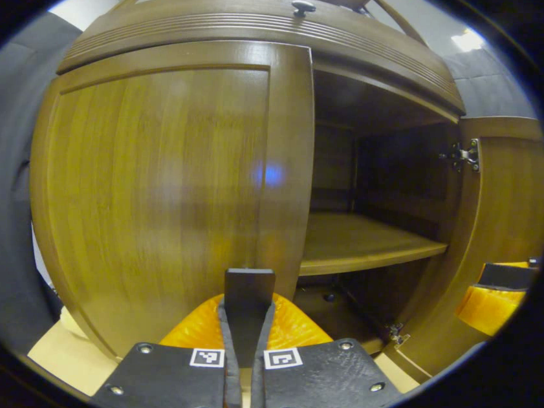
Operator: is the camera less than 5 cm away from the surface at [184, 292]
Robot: No
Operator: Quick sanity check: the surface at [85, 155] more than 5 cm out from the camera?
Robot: Yes
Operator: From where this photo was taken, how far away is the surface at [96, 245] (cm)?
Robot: About 10.6 cm from the camera.
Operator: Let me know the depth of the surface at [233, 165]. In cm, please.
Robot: 10.8 cm.
